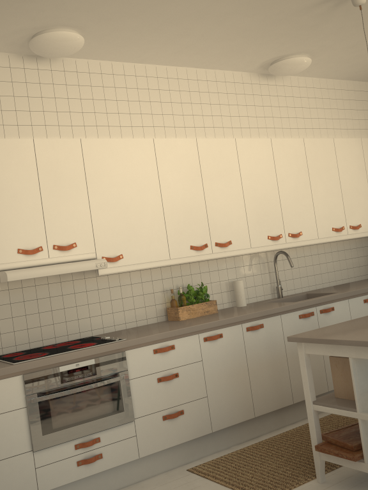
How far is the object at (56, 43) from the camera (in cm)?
358.7
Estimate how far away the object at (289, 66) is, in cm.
468.8
